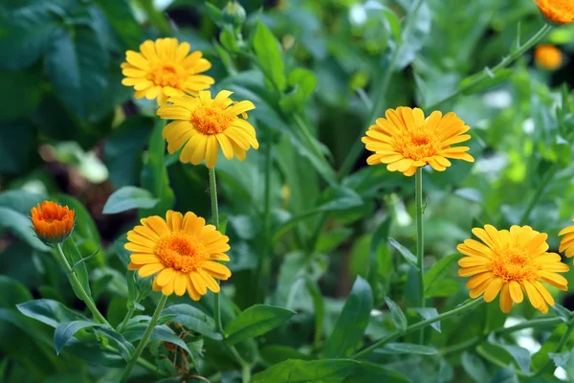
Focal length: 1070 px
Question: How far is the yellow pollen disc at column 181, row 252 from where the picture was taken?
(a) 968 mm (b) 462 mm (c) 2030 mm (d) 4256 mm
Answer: b

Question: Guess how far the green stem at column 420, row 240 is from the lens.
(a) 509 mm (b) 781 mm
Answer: a

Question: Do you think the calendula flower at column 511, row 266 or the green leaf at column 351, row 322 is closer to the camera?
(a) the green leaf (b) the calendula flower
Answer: b

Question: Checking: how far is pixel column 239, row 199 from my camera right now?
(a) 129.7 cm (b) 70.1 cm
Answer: b

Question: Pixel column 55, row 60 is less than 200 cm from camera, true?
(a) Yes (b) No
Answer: a

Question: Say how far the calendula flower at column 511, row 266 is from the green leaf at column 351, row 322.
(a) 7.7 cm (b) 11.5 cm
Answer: b

